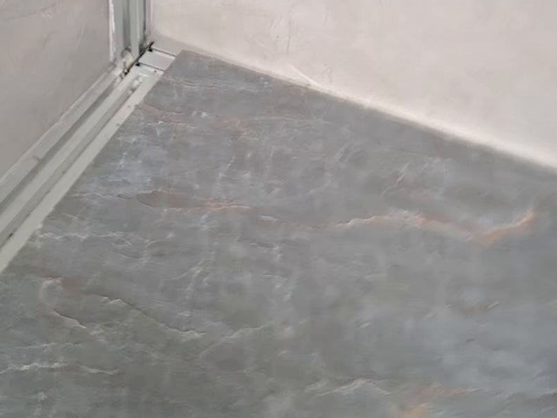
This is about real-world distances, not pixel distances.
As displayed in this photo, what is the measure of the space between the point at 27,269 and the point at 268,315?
0.507 feet

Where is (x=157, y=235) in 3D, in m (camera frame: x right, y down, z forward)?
(-0.085, 0.017, 0.315)

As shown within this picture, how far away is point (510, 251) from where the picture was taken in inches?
14.77

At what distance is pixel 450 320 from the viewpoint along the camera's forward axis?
1.056 feet

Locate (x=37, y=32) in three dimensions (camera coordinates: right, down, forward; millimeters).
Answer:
(-199, -136, 368)

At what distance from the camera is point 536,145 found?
47.5 centimetres

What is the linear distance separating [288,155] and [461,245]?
14.6 cm

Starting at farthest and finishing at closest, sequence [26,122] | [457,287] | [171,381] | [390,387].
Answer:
[26,122] → [457,287] → [390,387] → [171,381]

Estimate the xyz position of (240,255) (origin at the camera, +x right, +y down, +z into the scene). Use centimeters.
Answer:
(-2.8, 3.0, 31.9)

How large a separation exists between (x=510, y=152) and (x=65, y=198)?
394 millimetres

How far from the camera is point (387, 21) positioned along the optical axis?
0.443m

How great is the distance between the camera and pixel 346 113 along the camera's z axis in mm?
450

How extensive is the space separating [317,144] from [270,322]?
172mm

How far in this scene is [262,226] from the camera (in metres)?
0.341

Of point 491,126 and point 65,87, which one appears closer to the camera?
point 65,87

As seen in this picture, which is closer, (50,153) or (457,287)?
(457,287)

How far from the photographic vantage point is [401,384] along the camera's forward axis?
284 millimetres

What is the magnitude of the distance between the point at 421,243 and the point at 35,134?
0.337 metres

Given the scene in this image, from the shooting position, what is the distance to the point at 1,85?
0.341 metres

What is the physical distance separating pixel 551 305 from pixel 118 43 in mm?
446

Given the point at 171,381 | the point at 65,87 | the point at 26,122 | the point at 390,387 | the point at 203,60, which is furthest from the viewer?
the point at 203,60

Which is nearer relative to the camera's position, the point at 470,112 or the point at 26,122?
the point at 26,122

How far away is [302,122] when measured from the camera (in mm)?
429
